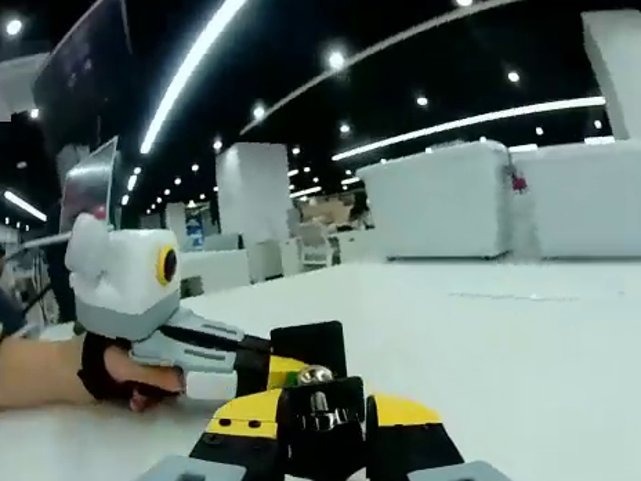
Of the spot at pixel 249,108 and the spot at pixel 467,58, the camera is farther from the spot at pixel 249,108.
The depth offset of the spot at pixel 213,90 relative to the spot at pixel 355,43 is 1.7 ft.
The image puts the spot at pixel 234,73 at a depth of 9.7 ft.
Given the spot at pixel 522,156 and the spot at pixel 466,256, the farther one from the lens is the spot at pixel 466,256.
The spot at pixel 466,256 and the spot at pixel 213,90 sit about 11.9 ft from each other.
